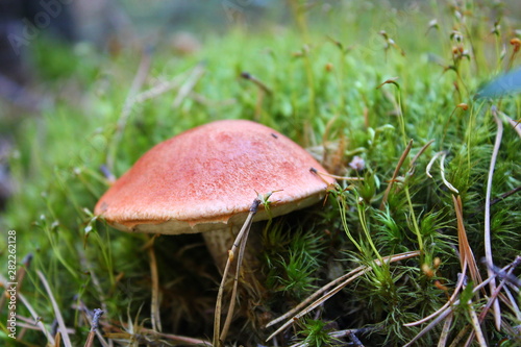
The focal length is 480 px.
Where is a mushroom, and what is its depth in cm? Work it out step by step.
Pixel: (212, 182)
Edge pixels: (95, 207), (318, 164)
Span in pixels = √((318 - 95)² + (207 - 164)²) = 227 px
Real span ≈ 6.5 cm
Depth = focal length · real span / span in pixels = 480 · 6.5 / 227 = 13.7 cm
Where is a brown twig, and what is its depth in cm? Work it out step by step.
Pixel: (225, 273)
Edge pixels: (214, 346), (256, 197)
Span in pixels = √((256 - 214)² + (346 - 197)²) = 155 px
Real span ≈ 4.4 cm
Depth = focal length · real span / span in pixels = 480 · 4.4 / 155 = 13.6 cm
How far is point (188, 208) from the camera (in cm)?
12.6
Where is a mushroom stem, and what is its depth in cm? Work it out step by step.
Pixel: (226, 243)
Edge pixels: (206, 245), (257, 246)
Span in pixels = √((257 - 206)² + (246 - 245)²) = 51 px
Real span ≈ 1.7 cm
Depth = focal length · real span / span in pixels = 480 · 1.7 / 51 = 16.0 cm
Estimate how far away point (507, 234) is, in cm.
14.1
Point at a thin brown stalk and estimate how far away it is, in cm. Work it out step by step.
Pixel: (488, 217)
Edge pixels: (494, 106), (496, 327)
Span in pixels = √((496 - 494)² + (327 - 106)²) = 221 px
Real span ≈ 6.0 cm
Depth = focal length · real span / span in pixels = 480 · 6.0 / 221 = 13.0 cm
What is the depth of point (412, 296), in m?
0.133
